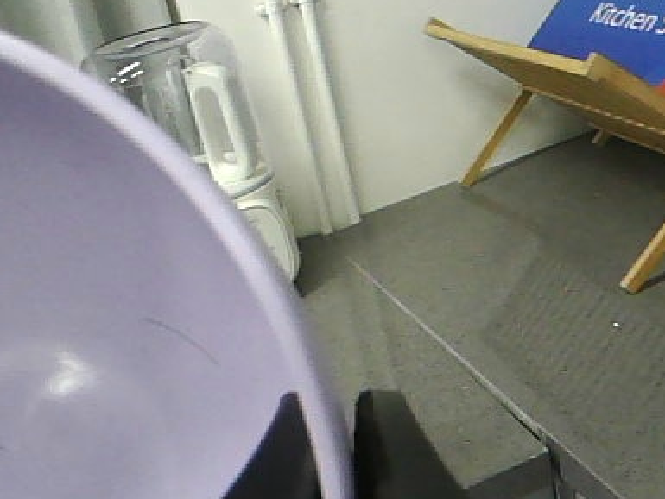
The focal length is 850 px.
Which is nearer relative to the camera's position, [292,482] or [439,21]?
[292,482]

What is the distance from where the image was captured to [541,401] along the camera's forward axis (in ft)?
2.66

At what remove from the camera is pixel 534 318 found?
3.126 feet

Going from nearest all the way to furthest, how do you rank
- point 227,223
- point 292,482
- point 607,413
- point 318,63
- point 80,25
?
point 292,482 < point 227,223 < point 607,413 < point 80,25 < point 318,63

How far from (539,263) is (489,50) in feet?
0.91

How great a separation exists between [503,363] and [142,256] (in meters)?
0.78

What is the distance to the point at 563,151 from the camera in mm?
1410

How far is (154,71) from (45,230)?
0.88m

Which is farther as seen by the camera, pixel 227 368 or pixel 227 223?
pixel 227 368

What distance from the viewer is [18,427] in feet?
0.41

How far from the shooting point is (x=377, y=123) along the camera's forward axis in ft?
4.28

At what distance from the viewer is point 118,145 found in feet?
0.44

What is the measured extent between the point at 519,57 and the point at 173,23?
47.9 cm

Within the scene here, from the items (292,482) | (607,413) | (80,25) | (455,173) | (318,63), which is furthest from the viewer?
(455,173)

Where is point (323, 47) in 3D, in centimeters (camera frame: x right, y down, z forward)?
(-1.2, -29.1, 122.4)

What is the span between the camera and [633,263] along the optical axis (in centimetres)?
101.7

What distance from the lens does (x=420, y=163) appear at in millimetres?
1361

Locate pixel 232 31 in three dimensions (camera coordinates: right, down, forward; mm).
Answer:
(-137, -298, 1166)

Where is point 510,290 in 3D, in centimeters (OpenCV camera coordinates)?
(21.3, 5.0, 102.2)

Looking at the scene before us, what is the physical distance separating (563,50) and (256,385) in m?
1.23

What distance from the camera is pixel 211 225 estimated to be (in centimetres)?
11.5

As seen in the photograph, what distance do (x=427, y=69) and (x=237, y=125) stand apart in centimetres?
39.6

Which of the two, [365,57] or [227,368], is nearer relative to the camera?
[227,368]
